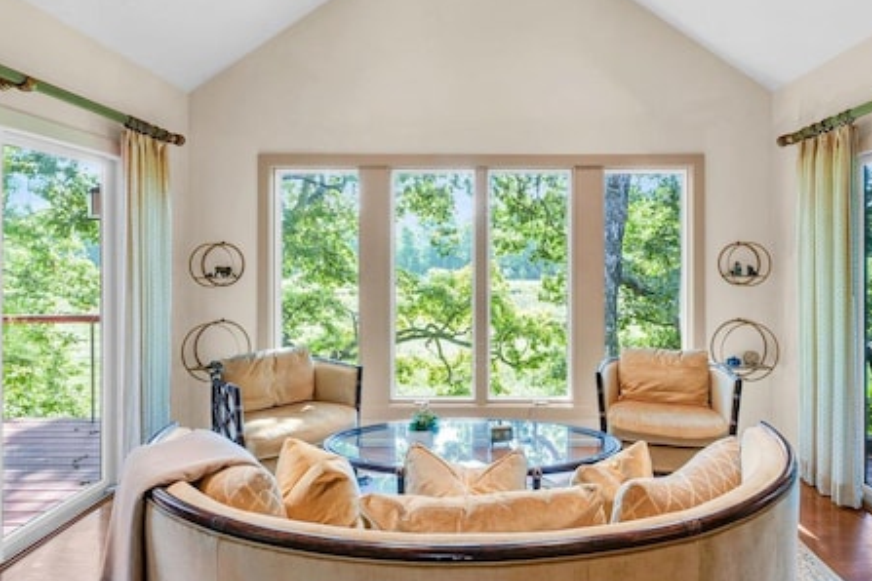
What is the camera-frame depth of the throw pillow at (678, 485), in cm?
174.7
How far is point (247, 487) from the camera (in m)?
1.70
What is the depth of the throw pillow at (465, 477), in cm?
194.6
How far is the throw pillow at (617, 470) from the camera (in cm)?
199.5
